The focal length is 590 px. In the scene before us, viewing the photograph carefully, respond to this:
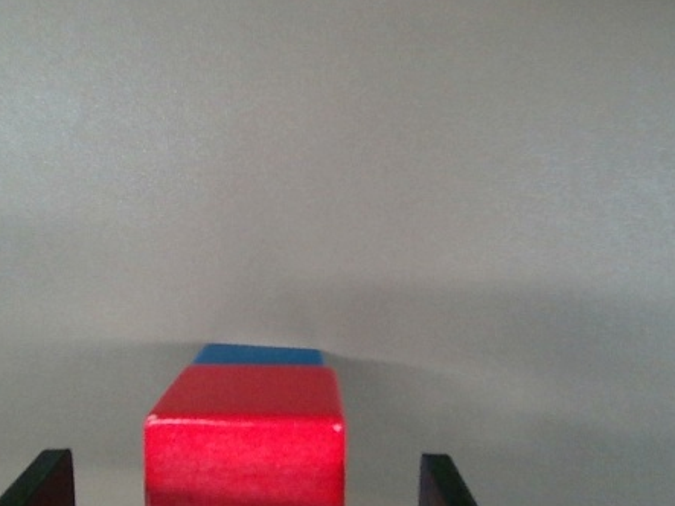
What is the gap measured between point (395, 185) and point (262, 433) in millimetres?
124

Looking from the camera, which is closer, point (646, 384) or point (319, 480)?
point (319, 480)

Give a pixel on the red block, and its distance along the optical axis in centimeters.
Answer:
[244, 503], 14.3 centimeters

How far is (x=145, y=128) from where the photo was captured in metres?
0.229

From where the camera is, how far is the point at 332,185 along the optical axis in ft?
0.768

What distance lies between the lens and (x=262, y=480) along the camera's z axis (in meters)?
0.144

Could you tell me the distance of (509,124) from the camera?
0.777 feet

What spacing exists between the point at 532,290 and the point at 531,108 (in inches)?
2.82

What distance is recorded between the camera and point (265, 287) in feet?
0.770

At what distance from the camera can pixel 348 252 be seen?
9.29 inches

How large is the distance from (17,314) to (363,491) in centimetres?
15.8

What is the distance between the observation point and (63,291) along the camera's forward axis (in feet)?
0.754

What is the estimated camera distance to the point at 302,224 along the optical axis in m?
0.234

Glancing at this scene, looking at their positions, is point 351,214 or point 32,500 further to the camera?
point 351,214

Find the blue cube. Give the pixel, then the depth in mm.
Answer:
[258, 355], 226 mm

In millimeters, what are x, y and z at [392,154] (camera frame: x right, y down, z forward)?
(21, -39, 235)

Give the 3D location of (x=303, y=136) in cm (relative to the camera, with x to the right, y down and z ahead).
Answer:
(-1.4, -4.6, 23.2)

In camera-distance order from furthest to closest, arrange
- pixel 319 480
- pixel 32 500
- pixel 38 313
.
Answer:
pixel 38 313 > pixel 319 480 > pixel 32 500

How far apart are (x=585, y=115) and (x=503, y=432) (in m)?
0.130
